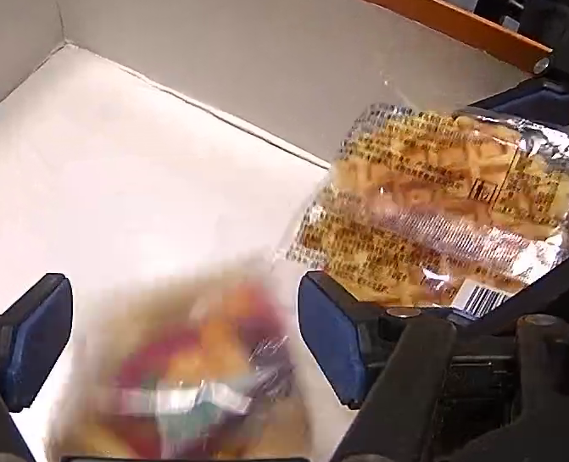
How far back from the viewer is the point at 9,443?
6.6cm

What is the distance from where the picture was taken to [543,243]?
172 mm

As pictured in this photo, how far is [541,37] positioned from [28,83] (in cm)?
42.2

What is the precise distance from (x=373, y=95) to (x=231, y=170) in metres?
0.082

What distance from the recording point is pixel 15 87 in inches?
12.50

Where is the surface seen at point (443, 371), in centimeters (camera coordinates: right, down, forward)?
(2.3, 2.1, 8.9)

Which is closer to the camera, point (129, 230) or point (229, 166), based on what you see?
point (129, 230)

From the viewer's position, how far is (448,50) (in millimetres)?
225

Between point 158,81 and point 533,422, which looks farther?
point 158,81

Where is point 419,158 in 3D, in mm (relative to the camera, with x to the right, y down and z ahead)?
(43, -22, 197)

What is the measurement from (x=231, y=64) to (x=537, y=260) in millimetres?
176

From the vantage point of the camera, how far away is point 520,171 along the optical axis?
0.183 meters

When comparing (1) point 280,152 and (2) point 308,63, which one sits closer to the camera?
(2) point 308,63

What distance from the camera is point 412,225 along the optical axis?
190 mm

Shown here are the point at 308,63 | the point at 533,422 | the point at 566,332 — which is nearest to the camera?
the point at 533,422

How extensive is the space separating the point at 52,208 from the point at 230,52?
0.365 feet

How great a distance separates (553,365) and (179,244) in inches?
8.29

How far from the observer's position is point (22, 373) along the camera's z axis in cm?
10.1

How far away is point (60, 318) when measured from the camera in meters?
0.126

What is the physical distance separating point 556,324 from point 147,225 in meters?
0.212

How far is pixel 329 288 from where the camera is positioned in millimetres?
137

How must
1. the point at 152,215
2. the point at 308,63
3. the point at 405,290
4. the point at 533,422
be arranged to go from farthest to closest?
the point at 152,215
the point at 308,63
the point at 405,290
the point at 533,422

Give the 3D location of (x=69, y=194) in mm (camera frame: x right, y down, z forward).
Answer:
(-101, -16, 287)
